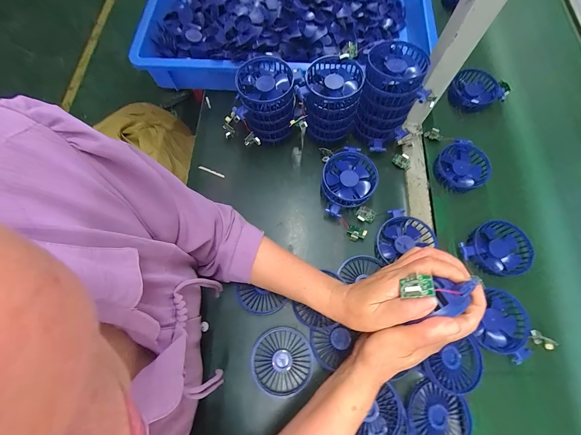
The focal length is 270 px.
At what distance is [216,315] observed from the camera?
420mm

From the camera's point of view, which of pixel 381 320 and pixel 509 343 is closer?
pixel 381 320

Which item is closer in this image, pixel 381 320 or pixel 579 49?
pixel 381 320

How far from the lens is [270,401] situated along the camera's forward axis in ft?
1.246

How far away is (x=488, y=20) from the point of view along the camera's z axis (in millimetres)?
344

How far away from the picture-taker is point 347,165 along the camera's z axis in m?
0.465

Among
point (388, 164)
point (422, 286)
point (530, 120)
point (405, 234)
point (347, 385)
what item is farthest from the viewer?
point (530, 120)

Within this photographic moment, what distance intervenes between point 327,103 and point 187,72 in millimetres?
282

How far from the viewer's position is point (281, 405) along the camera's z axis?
0.377 meters

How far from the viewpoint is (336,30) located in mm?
525

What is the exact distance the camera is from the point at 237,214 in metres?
0.403

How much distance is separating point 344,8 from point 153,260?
0.573m

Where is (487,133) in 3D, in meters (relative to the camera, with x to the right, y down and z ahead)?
(0.396, -0.170, 0.545)

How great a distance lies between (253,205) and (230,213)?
10.8 centimetres

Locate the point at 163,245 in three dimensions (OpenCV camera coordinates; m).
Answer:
(-0.124, 0.027, 0.265)

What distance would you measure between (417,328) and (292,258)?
169mm

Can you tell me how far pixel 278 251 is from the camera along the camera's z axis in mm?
376

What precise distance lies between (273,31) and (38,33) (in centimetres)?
36.0

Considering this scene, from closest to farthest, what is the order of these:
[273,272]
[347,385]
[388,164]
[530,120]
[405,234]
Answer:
1. [347,385]
2. [273,272]
3. [405,234]
4. [388,164]
5. [530,120]

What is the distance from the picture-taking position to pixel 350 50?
1.369ft

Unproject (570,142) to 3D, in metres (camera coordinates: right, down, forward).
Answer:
(0.554, -0.149, 0.535)

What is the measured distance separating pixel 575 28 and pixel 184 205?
2.991ft
